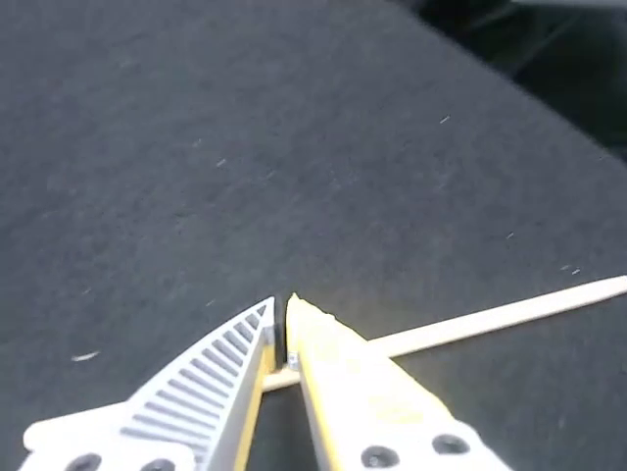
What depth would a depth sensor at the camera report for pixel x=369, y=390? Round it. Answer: approx. 0.09 m
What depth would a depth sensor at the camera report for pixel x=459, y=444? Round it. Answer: approx. 0.08 m
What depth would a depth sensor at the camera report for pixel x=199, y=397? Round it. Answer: approx. 0.09 m
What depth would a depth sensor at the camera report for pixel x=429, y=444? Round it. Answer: approx. 0.07 m
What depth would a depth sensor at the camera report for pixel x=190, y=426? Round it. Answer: approx. 0.08 m
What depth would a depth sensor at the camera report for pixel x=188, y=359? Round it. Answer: approx. 0.10 m
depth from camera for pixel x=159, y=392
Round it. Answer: approx. 0.09 m
